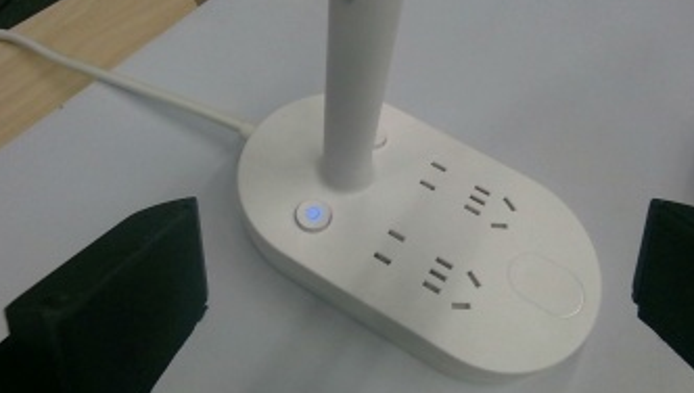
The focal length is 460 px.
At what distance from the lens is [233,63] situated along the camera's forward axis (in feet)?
0.943

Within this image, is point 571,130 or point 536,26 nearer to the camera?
point 571,130

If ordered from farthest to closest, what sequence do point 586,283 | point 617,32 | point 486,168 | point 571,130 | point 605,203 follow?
point 617,32
point 571,130
point 605,203
point 486,168
point 586,283

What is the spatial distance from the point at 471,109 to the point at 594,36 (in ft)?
0.426

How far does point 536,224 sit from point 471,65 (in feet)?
0.441

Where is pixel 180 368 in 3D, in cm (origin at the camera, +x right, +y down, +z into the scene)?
(-7.1, 7.4, 20.1)

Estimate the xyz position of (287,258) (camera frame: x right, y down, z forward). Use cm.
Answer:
(-2.5, 2.6, 19.9)

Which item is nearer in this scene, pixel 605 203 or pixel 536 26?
pixel 605 203

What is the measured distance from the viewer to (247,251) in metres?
0.228

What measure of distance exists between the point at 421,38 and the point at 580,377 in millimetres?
226

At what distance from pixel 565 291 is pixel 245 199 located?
0.148 m

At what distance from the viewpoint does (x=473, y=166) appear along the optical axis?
22.4 cm

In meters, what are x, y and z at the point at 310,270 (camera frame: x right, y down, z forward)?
(-0.015, 0.031, 0.195)

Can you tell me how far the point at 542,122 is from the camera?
0.916ft

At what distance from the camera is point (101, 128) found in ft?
0.848

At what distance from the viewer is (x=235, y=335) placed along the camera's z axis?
20.9 cm

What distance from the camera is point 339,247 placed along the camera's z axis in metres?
0.199

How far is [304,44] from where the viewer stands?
0.298m

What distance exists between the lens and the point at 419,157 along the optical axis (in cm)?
22.4

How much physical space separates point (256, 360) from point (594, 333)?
16.3cm

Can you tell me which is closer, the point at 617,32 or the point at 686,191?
the point at 686,191

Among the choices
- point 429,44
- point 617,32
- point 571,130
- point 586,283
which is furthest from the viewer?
point 617,32
